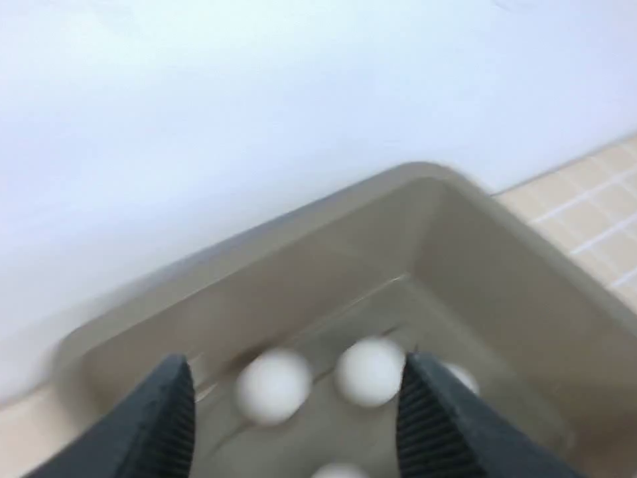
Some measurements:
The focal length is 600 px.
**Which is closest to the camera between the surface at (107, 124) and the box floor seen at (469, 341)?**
surface at (107, 124)

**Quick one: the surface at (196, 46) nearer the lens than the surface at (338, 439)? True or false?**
True

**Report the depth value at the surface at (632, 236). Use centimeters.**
55

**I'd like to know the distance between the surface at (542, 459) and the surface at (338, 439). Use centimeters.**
31

